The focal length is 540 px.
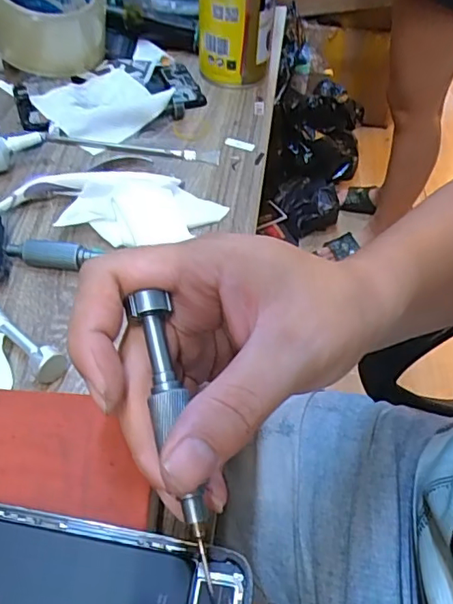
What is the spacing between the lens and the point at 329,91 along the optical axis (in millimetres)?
1657

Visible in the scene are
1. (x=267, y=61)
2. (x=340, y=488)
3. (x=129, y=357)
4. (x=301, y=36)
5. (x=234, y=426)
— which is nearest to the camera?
(x=234, y=426)

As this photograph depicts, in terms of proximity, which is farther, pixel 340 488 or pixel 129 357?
pixel 340 488

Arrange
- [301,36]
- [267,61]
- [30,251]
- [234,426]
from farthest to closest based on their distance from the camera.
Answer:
[301,36]
[267,61]
[30,251]
[234,426]

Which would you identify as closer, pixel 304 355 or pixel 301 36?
pixel 304 355

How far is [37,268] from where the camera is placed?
34.9 centimetres

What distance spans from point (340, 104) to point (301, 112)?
0.159 meters

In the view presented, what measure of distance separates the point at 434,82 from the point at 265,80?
0.715m

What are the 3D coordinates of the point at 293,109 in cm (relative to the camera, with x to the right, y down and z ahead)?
(18.7, -53.2, 155.7)

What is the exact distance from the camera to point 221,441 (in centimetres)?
17.5

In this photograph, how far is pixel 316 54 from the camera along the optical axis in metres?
1.657

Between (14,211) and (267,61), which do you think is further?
(267,61)

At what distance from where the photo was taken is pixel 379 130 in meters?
1.852

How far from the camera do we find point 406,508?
38.3cm

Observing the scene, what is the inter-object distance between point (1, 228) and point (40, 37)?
22.0 cm

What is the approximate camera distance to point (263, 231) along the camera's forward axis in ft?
4.953

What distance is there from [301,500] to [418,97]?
3.101 ft

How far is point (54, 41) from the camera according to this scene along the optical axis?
0.488 meters

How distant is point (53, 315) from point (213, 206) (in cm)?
14.0

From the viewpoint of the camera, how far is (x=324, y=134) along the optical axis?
63.27 inches

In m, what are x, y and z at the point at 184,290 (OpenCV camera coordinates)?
(-0.016, -0.004, 0.205)

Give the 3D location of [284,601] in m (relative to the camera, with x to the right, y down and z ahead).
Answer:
(0.046, 0.238, 0.416)

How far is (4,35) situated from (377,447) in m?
0.487
